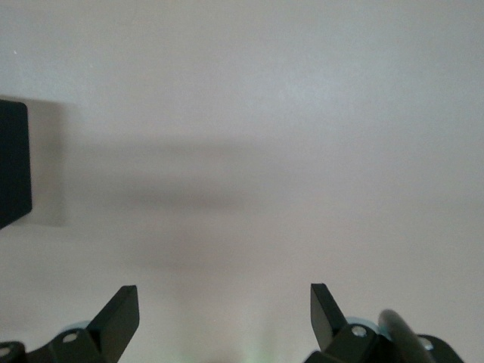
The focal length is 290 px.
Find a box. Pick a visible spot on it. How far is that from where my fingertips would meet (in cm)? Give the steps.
Where the fingertips would meet: pixel (224, 289), depth ≈ 16.4 cm
Box: pixel (13, 162), depth ≈ 53.0 cm
Ahead = object depth - fingertip depth = 53.0 - 16.4 = 36.6 cm
Right of the fingertips ≈ -41.1 cm
Down from the fingertips ≈ -9.7 cm
Straight-line distance = √(ahead² + right² + down²) = √(36.6² + (-41.1)² + (-9.7)²) = 55.9 cm
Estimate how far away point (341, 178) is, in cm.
55.9
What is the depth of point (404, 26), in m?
0.496
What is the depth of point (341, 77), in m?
0.519
